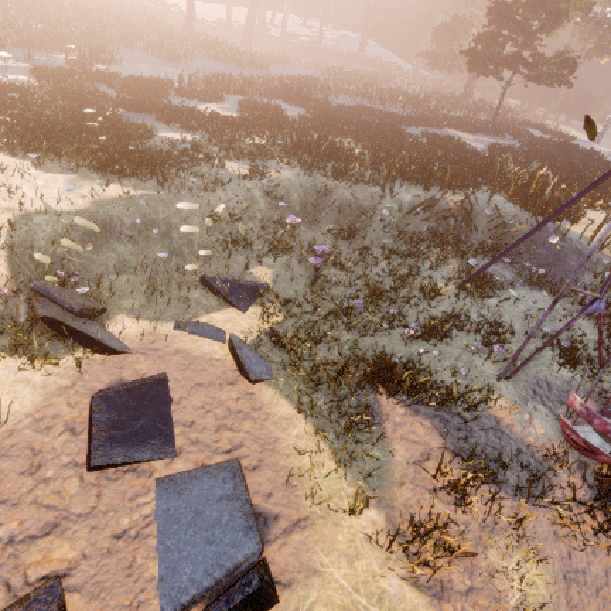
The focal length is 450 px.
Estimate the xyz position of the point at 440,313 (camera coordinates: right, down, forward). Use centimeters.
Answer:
(319, 17, 1066)

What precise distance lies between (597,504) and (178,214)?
983cm

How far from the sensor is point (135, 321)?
8458mm

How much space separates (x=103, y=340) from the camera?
24.8ft

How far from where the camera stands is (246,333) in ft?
27.3

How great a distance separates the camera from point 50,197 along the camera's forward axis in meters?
10.2

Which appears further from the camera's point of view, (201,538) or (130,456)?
(130,456)

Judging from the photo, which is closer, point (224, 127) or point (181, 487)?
point (181, 487)

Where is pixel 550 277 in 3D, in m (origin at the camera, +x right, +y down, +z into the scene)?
(7.23, -0.82, 13.30)

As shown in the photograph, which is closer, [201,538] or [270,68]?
[201,538]

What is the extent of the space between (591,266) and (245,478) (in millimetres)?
12138

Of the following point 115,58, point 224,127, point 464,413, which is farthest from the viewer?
point 115,58

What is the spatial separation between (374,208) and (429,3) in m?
62.2

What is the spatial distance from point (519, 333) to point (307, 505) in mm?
7071

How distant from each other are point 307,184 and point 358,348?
7608 mm

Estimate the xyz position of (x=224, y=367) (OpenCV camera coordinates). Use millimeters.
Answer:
(-1399, 1052, 7801)

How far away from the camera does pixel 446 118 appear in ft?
102

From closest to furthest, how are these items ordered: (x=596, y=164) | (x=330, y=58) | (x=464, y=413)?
(x=464, y=413) < (x=596, y=164) < (x=330, y=58)

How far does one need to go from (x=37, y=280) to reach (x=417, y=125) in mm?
25977

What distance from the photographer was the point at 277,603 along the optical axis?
4.71 meters

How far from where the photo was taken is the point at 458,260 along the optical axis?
13.6 meters

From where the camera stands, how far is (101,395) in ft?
21.9

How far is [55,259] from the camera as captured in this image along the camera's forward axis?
30.2 feet
